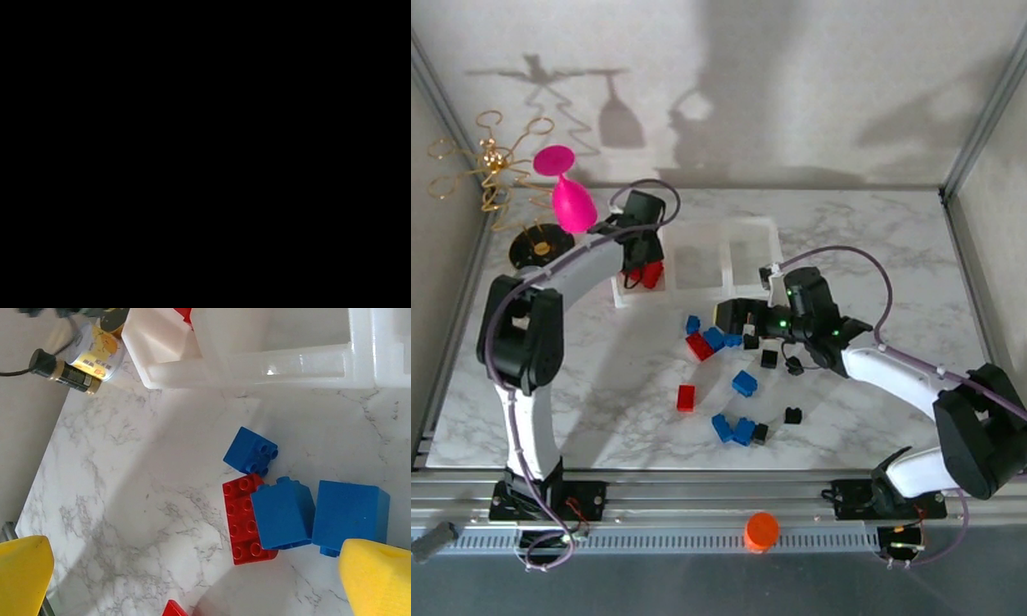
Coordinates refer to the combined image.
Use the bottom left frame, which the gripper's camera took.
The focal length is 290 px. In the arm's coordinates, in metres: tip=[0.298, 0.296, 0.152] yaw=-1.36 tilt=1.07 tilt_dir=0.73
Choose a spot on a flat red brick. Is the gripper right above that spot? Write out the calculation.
Flat red brick: at (246, 520)
Spot straight below the gripper: (326, 563)
Gap right in the picture ≈ -0.054 m
Gap up in the picture ≈ 0.031 m
Picture right, in the arm's axes = (cos(yaw), sin(yaw)) = (cos(-1.36), sin(-1.36)) = (0.209, -0.978)
Picture up, in the arm's axes = (-sin(yaw), cos(yaw)) = (0.978, 0.209)
Move = gap right × picture right + gap up × picture up = -0.054 × (0.209, -0.978) + 0.031 × (0.978, 0.209) = (0.019, 0.059) m
Goal = tip + move = (0.298, 0.296) + (0.019, 0.059) = (0.317, 0.355) m
Distance to move = √(0.019² + 0.059²) = 0.062 m
Lined up (within 0.02 m)? 0.062 ≥ 0.02, so no
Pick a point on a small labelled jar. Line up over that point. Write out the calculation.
Small labelled jar: at (91, 357)
Spot straight below the gripper: (326, 563)
Gap right in the picture ≈ -0.285 m
Gap up in the picture ≈ 0.296 m
Picture right, in the arm's axes = (cos(yaw), sin(yaw)) = (cos(-1.36), sin(-1.36)) = (0.209, -0.978)
Picture up, in the arm's axes = (-sin(yaw), cos(yaw)) = (0.978, 0.209)
Move = gap right × picture right + gap up × picture up = -0.285 × (0.209, -0.978) + 0.296 × (0.978, 0.209) = (0.230, 0.341) m
Goal = tip + move = (0.298, 0.296) + (0.230, 0.341) = (0.528, 0.637) m
Distance to move = √(0.230² + 0.341²) = 0.411 m
Lined up before moving (within 0.02 m)? 0.411 ≥ 0.02, so no
